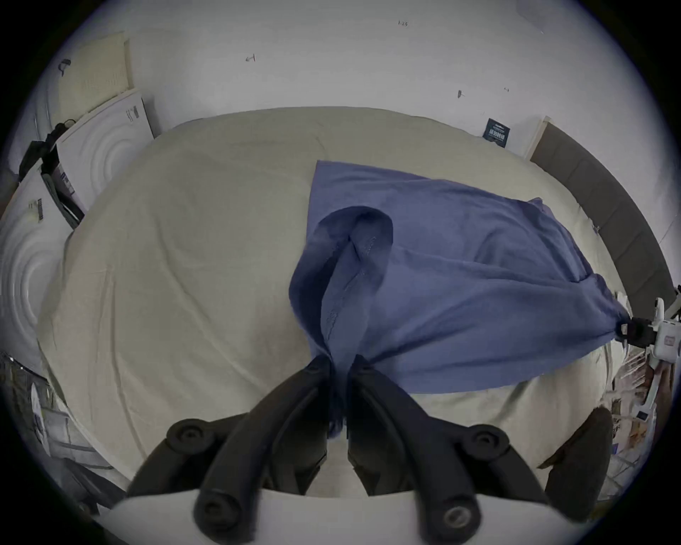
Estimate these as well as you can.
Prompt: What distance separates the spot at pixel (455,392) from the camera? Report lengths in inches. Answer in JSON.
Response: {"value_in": 5.6}

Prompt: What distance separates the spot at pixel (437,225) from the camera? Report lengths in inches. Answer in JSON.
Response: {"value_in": 8.8}

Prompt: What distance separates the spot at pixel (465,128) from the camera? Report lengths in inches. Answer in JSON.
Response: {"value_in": 28.7}

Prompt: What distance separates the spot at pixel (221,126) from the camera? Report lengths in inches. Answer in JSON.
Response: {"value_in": 18.9}

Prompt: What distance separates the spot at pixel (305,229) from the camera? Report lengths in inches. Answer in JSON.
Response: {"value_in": 8.6}

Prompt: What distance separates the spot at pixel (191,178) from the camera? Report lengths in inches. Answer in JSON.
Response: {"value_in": 11.0}

